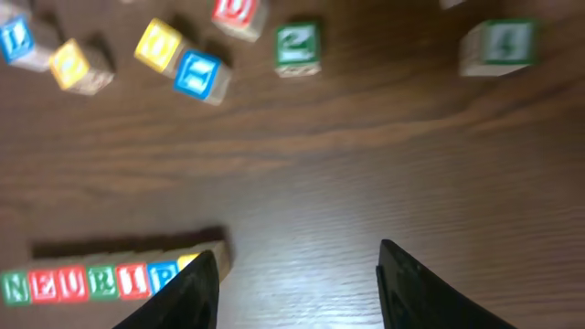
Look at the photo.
the wooden cube at pixel (79, 67) lateral side vs the fingertips: left
hand lateral shift for the block at pixel (498, 47): 13.7 centimeters right
range to the yellow-topped cube at pixel (159, 44) from gripper tips: 21.4 centimeters
the block at pixel (498, 47) ahead of fingertips along the approach axis: 13.7 centimeters
